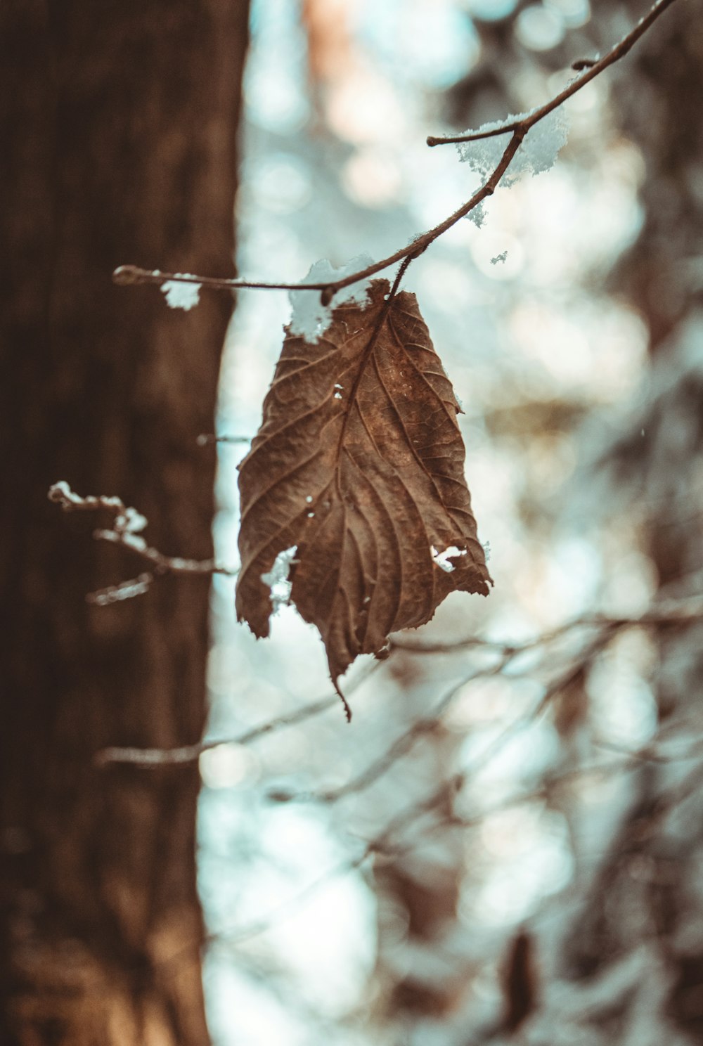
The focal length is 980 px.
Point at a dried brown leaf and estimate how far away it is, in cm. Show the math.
Location: (359, 483)
Edge pixels: (334, 681), (375, 282)
Span in the image = sqrt((375 - 334)^2 + (681 - 282)^2) = 401 px
Physical span ≈ 7.6 cm
Depth = focal length * physical span / span in the image = 980 * 7.6 / 401 = 18.6 cm
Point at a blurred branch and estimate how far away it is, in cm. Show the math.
Location: (216, 743)
Edge pixels: (96, 763), (379, 666)
Span in the image = sqrt((379 - 96)^2 + (763 - 666)^2) = 299 px
Physical span ≈ 8.8 cm
Depth = focal length * physical span / span in the image = 980 * 8.8 / 299 = 28.8 cm
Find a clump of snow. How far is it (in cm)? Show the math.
Location: (527, 152)
Edge pixels: (462, 162), (568, 132)
Span in the image = sqrt((568 - 462)^2 + (162 - 132)^2) = 110 px
Physical span ≈ 2.0 cm
Depth = focal length * physical span / span in the image = 980 * 2.0 / 110 = 17.8 cm
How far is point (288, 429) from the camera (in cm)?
18.2
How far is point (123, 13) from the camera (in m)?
0.37
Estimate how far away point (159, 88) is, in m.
0.38
